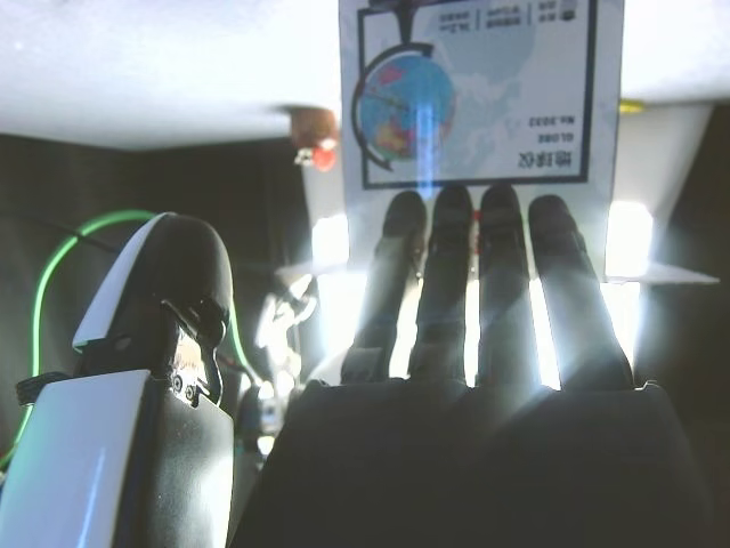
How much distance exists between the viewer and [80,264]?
64.8 cm

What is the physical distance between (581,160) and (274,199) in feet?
2.092

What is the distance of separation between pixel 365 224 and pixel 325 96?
10.74 inches

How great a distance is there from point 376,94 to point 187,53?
19.2 centimetres

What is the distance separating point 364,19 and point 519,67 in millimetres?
93

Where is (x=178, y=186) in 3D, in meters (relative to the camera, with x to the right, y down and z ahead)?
(-0.465, -0.200, 0.783)

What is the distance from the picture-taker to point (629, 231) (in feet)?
1.885

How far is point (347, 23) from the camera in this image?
0.674 ft

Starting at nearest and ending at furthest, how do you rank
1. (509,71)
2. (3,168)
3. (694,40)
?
(509,71) → (694,40) → (3,168)

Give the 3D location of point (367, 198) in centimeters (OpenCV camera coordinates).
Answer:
(-1.3, -4.9, 22.3)

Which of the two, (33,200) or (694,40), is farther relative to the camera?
(33,200)

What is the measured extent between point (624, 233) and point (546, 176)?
48.5 cm

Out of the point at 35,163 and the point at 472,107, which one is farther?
the point at 35,163

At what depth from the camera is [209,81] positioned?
355 millimetres

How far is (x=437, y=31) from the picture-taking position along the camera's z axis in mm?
194

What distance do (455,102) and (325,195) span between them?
19.42 inches

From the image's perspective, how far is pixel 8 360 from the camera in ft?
1.840

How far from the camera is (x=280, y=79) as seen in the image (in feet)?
1.179

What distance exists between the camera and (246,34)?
259 mm

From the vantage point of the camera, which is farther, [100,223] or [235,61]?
[100,223]

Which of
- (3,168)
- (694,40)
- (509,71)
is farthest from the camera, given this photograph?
(3,168)

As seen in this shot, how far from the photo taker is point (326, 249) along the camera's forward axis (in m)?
0.703

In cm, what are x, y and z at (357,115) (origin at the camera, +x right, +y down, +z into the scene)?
(-1.8, -9.7, 21.5)
